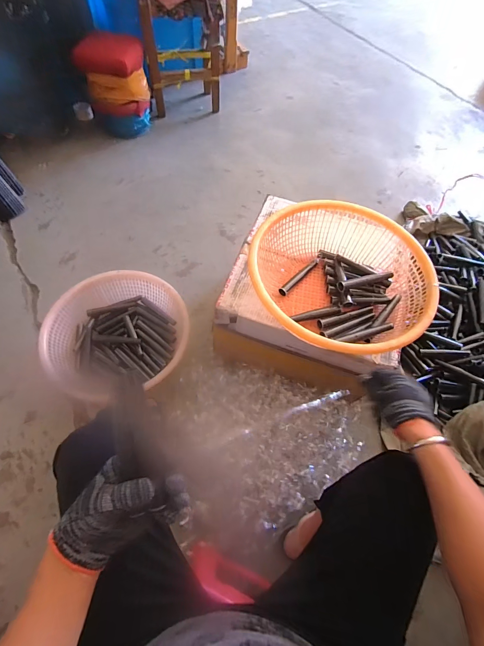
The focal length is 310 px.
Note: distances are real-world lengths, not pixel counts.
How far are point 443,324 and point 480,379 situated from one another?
0.197m

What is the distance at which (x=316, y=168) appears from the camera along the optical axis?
146.4cm

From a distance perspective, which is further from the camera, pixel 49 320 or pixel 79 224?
pixel 79 224

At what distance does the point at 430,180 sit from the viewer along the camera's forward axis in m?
1.492

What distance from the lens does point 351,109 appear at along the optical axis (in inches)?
67.66

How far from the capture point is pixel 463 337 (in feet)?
3.316

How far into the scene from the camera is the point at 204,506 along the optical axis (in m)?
0.763

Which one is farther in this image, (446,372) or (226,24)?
(226,24)

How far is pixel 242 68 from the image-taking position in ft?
5.980

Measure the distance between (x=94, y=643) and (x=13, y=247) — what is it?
122.1 cm

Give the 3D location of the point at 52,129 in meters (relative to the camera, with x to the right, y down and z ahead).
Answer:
(-0.939, -0.960, 1.528)

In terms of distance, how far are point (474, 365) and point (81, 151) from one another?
1756 millimetres

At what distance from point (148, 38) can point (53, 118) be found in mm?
592

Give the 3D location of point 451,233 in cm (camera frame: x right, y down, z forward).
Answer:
(89.4, -38.2, 131.3)

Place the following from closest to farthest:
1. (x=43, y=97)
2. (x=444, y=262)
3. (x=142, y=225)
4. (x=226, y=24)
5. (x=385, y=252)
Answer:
1. (x=385, y=252)
2. (x=444, y=262)
3. (x=142, y=225)
4. (x=43, y=97)
5. (x=226, y=24)

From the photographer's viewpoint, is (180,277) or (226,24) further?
(226,24)

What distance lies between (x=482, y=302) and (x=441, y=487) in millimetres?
881

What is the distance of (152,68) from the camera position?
142.0 cm

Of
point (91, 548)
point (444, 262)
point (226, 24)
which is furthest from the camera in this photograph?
point (226, 24)

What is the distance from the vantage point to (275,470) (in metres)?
0.751

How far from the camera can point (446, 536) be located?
14.31 inches

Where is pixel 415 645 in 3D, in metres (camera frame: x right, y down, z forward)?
(0.380, 0.706, 0.673)

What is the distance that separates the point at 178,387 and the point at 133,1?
67.82 inches
